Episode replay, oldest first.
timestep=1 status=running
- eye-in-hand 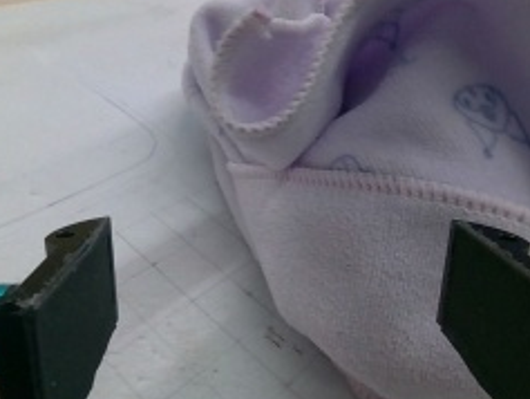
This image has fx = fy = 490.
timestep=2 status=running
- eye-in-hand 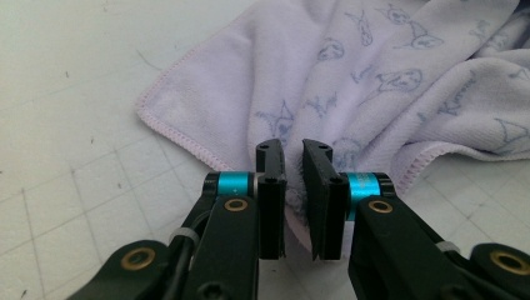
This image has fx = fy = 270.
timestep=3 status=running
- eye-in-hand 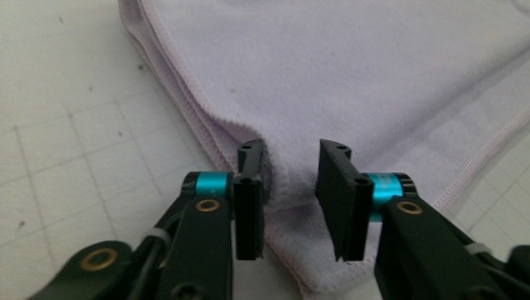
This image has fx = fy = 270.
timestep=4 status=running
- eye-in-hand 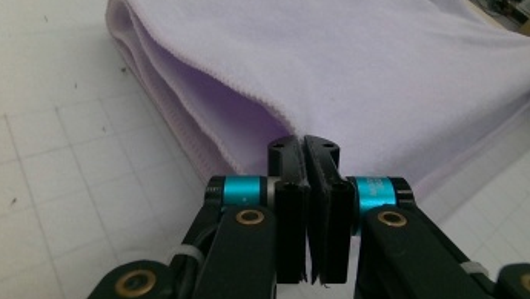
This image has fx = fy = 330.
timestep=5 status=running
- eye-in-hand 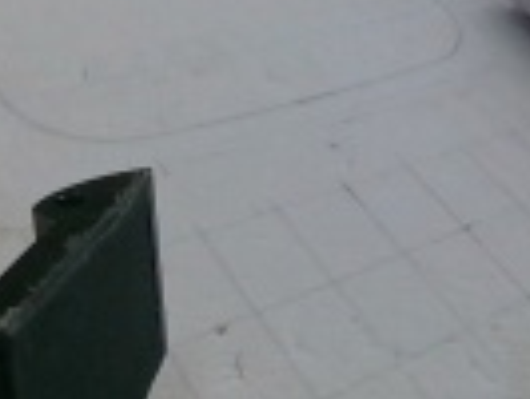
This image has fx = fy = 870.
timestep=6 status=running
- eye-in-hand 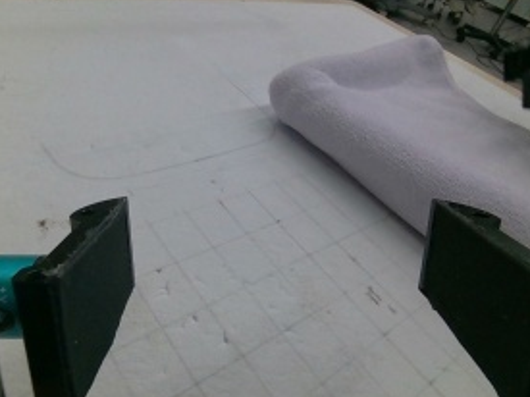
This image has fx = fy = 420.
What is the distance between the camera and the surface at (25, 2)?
Roughly 12.4 inches.
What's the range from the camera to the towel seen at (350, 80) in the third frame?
It's roughly 6.2 inches from the lens.
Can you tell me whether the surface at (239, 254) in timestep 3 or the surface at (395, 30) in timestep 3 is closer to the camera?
The surface at (239, 254) in timestep 3 is closest.
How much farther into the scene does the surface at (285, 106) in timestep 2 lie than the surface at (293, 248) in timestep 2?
The gap is 1.5 inches.
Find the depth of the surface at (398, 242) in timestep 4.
2.5 inches or so.
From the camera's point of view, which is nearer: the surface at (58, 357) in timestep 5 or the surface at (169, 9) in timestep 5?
The surface at (58, 357) in timestep 5, it seems.
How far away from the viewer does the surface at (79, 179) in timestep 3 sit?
4.2 inches or so.
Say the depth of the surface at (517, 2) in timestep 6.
Approximately 153.7 inches.
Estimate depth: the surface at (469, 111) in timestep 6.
Roughly 12.7 inches.
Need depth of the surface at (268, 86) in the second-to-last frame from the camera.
Depth: 9.2 inches.
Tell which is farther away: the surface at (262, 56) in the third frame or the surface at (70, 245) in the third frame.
The surface at (262, 56) in the third frame is farther.
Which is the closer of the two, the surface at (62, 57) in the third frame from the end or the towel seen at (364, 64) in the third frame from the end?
Should be the surface at (62, 57) in the third frame from the end.
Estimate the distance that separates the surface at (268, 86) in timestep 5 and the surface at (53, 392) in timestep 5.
Around 6.6 inches.
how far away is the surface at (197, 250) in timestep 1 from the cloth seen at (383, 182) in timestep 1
Straight line: 3.5 inches.
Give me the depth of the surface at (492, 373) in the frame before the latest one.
Estimated at 6.8 inches.
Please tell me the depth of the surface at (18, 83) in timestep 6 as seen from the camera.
Maybe 9.2 inches.
